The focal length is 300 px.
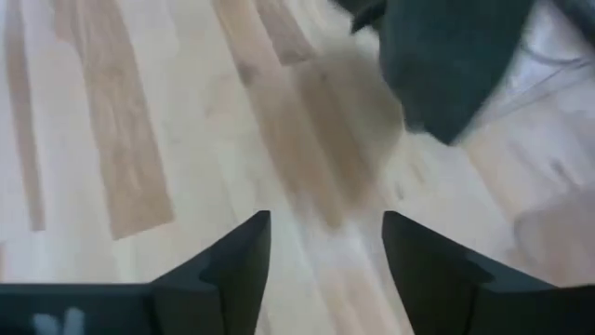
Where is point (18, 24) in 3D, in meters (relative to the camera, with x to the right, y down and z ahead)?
(-0.270, -0.140, 0.288)

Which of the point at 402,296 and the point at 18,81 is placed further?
the point at 18,81

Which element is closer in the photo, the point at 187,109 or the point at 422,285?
the point at 422,285

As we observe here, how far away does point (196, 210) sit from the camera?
23.9 cm

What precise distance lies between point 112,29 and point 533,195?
1.423 feet

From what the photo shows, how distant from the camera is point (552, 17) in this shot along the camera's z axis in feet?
1.21

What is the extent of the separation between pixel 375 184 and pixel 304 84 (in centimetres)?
11.8

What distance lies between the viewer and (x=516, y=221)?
10.35 inches

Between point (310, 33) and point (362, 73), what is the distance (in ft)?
0.23

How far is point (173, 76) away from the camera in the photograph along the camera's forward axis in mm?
283

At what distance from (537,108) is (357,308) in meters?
0.28

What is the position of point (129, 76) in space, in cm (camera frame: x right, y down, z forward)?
(-15.8, -8.6, 27.9)

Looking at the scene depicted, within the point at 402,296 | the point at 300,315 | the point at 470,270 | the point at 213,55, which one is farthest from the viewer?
the point at 213,55

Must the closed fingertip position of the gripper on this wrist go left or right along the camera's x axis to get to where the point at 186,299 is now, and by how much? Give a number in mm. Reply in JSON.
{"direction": "left", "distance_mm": 27}

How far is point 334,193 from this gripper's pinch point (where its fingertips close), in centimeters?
14.8

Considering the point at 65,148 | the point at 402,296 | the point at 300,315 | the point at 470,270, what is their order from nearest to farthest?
the point at 470,270 → the point at 402,296 → the point at 300,315 → the point at 65,148

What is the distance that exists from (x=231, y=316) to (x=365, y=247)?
193 mm

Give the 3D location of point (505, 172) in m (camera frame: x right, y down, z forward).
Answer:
(0.194, 0.003, 0.280)

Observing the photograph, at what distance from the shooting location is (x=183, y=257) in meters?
0.23

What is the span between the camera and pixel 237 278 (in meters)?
0.07

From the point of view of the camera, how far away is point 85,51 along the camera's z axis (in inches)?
11.18

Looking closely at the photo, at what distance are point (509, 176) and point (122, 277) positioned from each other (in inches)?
13.30

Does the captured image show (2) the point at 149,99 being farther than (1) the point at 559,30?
No

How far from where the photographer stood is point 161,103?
0.890ft

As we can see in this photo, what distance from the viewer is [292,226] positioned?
0.24m

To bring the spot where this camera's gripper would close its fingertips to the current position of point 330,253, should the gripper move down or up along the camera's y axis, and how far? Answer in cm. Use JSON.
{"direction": "down", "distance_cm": 4.7}

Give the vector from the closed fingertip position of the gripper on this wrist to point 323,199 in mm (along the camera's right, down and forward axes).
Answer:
(11, 7, 144)
